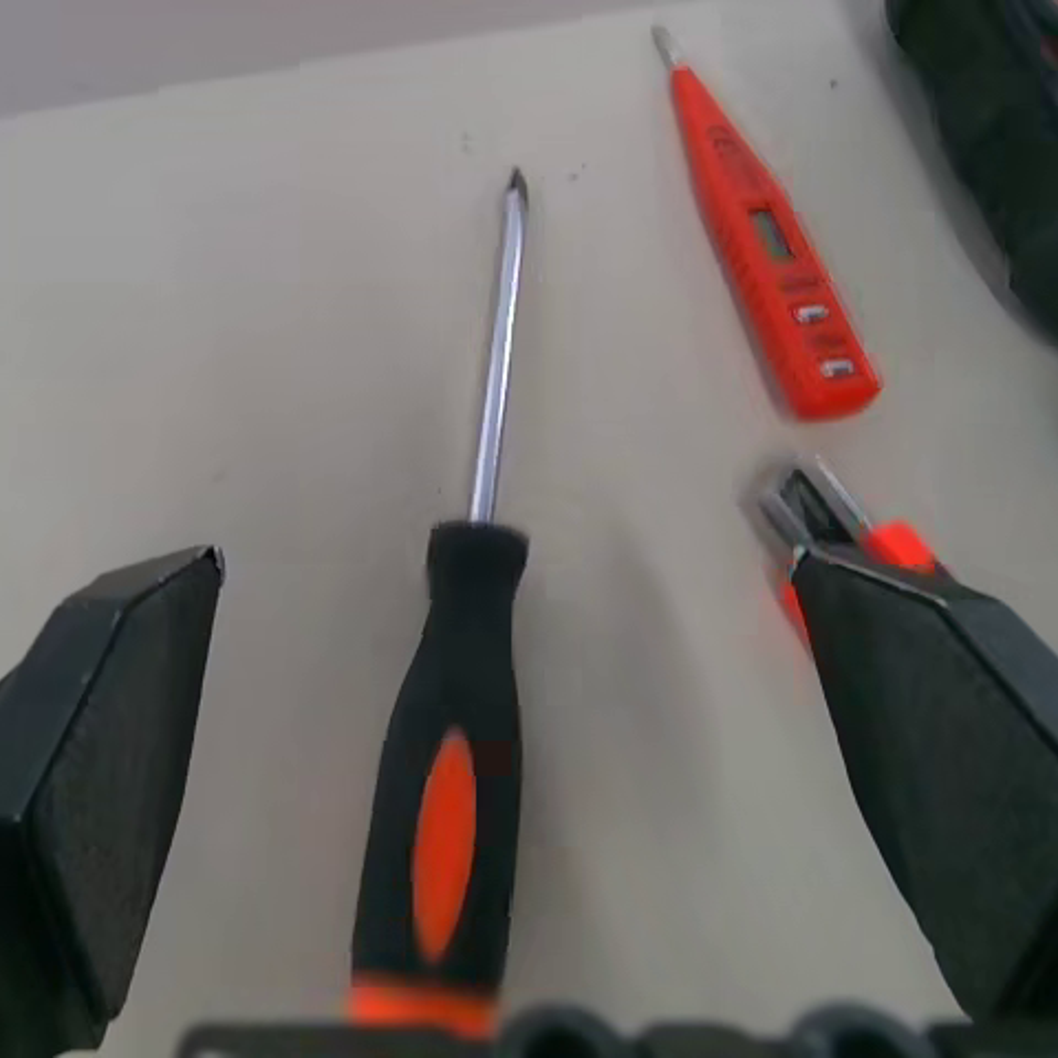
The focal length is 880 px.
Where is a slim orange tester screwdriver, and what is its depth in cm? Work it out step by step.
Location: (796, 314)
Edges: (714, 240), (789, 203)
Size in the image = √((789 - 714)² + (240 - 203)²) = 84 px
Actual size ≈ 2.0 cm
Distance from the camera = focal length · actual size / size in the image = 880 · 2.0 / 84 = 21.0 cm
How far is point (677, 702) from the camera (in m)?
0.163
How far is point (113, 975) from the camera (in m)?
0.069
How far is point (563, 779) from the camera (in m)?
0.155
